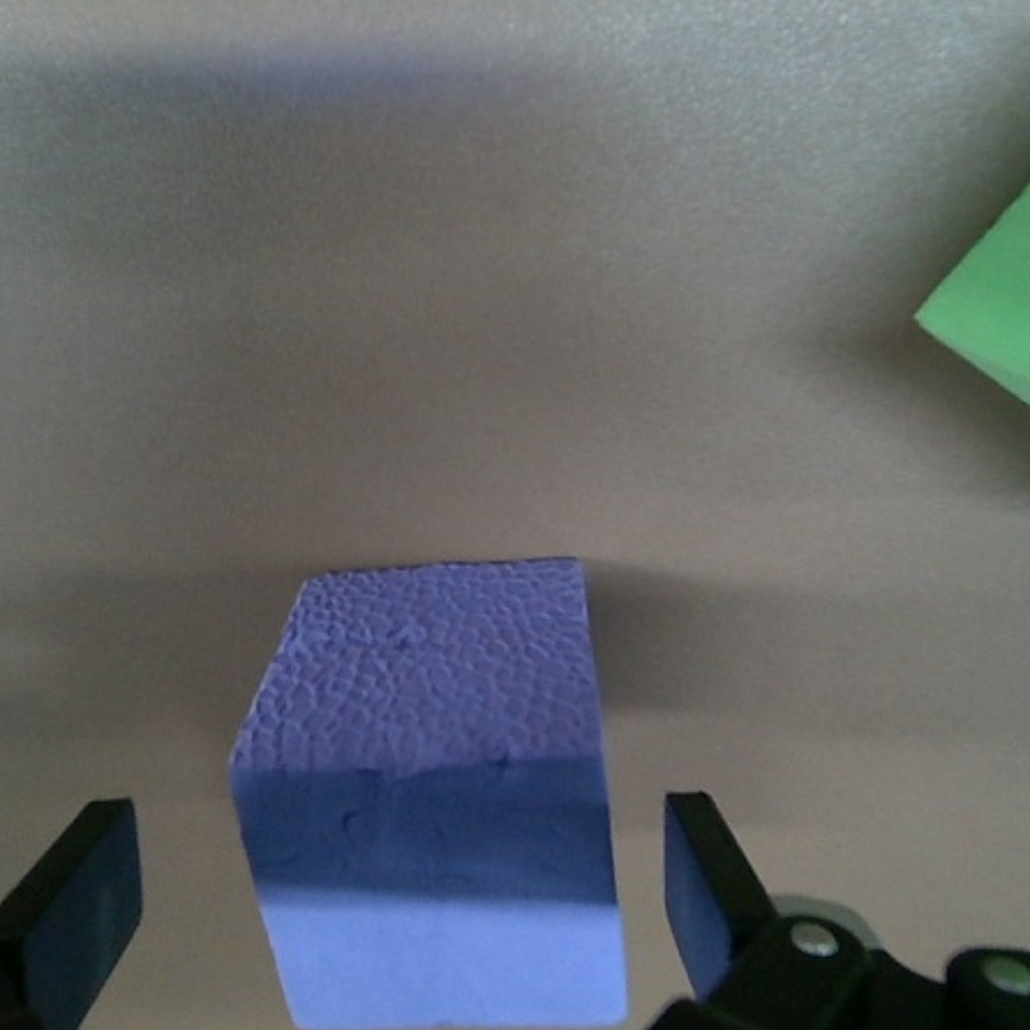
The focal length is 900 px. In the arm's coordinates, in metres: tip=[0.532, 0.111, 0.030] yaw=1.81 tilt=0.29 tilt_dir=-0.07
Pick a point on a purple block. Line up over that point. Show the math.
Purple block: pixel (423, 814)
Spot straight below the gripper: (403, 807)
Error right in the picture: about 0.007 m
Error up in the picture: about 0.023 m
Picture right, in the arm's axes = (cos(yaw), sin(yaw)) = (cos(1.81), sin(1.81)) = (-0.237, 0.972)
Picture up, in the arm's axes = (-sin(yaw), cos(yaw)) = (-0.972, -0.237)
Move = error right * picture right + error up * picture up = 0.007 * (-0.237, 0.972) + 0.023 * (-0.972, -0.237) = (-0.024, 0.001) m
Goal = tip + move = (0.532, 0.111) + (-0.024, 0.001) = (0.508, 0.112) m
Length of the move = sqrt((-0.024)^2 + 0.001^2) = 0.024 m
Lined up already (within 0.02 m)? 0.024 >= 0.02, so no
